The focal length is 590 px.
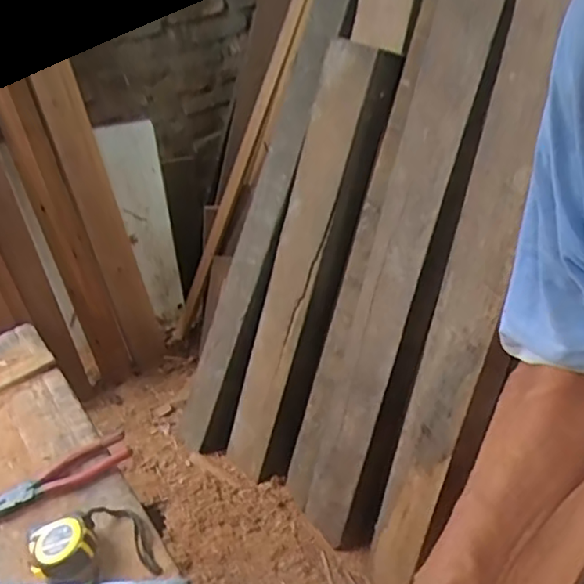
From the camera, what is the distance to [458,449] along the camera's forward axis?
0.945 m

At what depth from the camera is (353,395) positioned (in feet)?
3.670

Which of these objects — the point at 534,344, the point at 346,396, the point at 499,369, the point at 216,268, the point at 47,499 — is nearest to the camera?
the point at 534,344

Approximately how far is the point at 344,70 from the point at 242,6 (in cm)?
150.5

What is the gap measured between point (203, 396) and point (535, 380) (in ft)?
3.276

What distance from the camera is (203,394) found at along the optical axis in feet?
4.380

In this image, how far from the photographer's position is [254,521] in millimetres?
1293

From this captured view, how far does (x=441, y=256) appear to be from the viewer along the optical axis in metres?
0.923

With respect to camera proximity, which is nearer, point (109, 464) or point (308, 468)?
point (109, 464)

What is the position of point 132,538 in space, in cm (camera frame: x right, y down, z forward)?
(-17.9, 27.7, 66.8)

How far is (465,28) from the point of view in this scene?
34.31 inches

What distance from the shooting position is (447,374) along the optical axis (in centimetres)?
93.0

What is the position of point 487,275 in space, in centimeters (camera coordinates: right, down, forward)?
(27.8, -2.4, 84.6)

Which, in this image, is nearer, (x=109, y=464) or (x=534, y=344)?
(x=534, y=344)

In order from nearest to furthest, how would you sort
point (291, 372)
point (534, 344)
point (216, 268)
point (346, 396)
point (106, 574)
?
point (534, 344)
point (106, 574)
point (346, 396)
point (291, 372)
point (216, 268)

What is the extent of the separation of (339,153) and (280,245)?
0.713 feet

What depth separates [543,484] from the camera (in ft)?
1.316

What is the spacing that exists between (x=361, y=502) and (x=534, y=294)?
859 millimetres

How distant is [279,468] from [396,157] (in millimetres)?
722

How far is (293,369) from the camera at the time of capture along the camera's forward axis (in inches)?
49.26

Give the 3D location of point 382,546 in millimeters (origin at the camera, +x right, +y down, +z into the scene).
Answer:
(169, 476, 1114)

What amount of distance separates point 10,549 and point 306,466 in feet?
2.269

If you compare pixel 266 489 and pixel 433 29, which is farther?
pixel 266 489
